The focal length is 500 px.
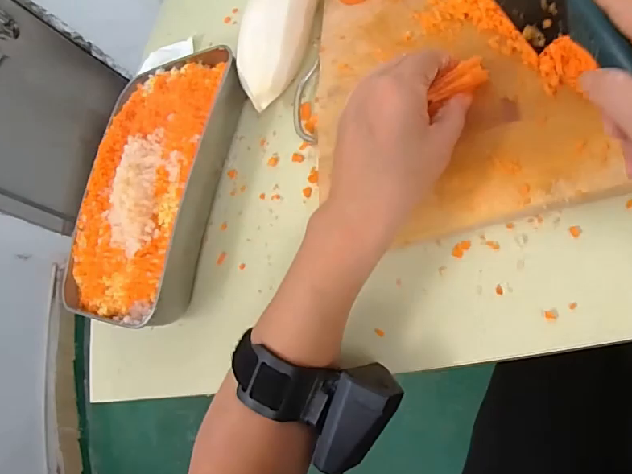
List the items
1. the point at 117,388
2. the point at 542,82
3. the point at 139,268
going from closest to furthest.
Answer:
the point at 542,82
the point at 139,268
the point at 117,388

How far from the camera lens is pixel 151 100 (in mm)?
479

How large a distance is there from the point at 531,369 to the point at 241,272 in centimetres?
32.9

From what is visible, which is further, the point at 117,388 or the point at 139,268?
the point at 117,388

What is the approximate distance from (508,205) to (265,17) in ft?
0.886

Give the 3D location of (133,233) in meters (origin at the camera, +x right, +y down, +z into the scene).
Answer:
(-0.162, -0.007, 0.412)

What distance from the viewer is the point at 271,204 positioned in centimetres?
39.6

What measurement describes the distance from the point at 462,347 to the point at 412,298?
4.5cm

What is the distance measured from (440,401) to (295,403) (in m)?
0.788

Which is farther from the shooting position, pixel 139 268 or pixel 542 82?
pixel 139 268

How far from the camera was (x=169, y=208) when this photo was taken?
1.356ft

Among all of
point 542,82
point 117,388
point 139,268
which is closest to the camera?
point 542,82

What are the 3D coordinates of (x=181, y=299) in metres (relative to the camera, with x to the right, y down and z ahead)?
(-0.117, 0.048, 0.409)

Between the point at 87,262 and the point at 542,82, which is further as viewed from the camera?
the point at 87,262

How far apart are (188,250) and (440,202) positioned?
0.218m

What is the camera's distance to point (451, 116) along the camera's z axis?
0.279m

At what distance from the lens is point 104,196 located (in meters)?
0.494

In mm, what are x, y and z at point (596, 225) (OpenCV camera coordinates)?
(158, -9, 249)

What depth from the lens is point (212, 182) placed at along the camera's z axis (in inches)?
16.99

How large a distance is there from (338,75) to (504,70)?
13.3 cm

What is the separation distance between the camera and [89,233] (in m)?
0.484

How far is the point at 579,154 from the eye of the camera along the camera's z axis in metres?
0.254

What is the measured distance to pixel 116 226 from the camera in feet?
1.457
